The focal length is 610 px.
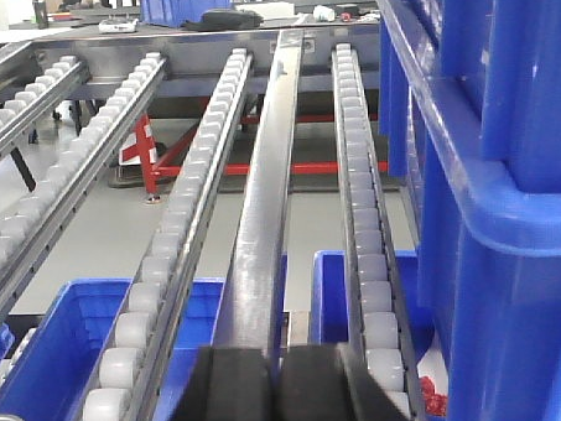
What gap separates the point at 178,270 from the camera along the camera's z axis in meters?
0.509

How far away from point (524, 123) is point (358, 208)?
38.2cm

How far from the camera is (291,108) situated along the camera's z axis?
800 mm

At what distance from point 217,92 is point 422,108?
682mm

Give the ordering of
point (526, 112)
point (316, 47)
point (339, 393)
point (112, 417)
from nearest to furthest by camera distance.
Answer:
1. point (339, 393)
2. point (526, 112)
3. point (112, 417)
4. point (316, 47)

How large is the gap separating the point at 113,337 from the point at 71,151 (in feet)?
1.315

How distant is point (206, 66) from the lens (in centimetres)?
116.5

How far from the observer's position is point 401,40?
37.5cm

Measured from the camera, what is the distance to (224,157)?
0.738 m

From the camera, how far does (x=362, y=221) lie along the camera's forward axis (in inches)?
22.26

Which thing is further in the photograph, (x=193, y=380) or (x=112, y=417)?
(x=112, y=417)

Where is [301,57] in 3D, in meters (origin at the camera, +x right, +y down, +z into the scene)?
(0.036, -0.267, 1.079)

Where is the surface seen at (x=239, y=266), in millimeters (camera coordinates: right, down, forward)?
(-30, 42, 453)

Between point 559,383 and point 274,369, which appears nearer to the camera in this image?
point 274,369

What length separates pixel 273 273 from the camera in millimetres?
441

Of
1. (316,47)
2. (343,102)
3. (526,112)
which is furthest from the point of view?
(316,47)

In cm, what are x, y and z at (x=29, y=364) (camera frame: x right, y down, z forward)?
(-44.6, 27.4, 108.7)

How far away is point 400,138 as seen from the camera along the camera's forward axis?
0.601 meters

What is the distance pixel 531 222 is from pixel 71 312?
1.191 metres

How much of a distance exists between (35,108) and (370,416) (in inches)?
37.35

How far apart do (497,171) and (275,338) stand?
0.197 meters

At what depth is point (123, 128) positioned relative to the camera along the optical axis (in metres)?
0.859

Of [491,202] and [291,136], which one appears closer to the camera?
[491,202]
